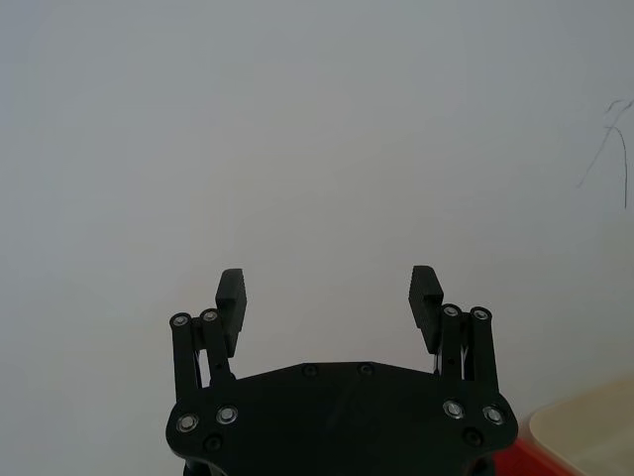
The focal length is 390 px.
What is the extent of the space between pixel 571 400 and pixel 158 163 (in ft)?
1.87

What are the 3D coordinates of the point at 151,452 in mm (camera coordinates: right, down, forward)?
(-145, 187, 340)

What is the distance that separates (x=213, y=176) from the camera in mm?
347

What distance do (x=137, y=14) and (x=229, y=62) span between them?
79mm

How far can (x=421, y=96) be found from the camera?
1.305ft

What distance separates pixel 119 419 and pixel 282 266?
194 mm

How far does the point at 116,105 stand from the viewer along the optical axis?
31.7cm

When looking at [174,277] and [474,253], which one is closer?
[174,277]

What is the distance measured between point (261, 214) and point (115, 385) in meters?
0.19

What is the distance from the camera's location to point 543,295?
1.625 feet

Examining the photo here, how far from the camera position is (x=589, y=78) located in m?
0.46

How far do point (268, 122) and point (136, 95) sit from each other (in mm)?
113

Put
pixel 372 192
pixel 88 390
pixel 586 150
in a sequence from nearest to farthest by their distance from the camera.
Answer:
pixel 88 390 → pixel 372 192 → pixel 586 150

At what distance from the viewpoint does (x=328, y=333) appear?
397mm

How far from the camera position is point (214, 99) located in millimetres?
340

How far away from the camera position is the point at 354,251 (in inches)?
15.84

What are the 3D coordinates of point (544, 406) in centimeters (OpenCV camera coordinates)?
(29.5, 21.5, 49.9)

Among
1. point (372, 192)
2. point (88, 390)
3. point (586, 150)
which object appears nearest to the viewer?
point (88, 390)

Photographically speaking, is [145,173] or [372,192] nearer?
[145,173]

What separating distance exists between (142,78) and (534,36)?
0.41 metres

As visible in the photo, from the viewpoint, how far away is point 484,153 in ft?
1.42

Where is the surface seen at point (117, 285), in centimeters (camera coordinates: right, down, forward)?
(-16.9, 3.9, 33.0)

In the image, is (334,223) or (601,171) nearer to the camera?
(334,223)
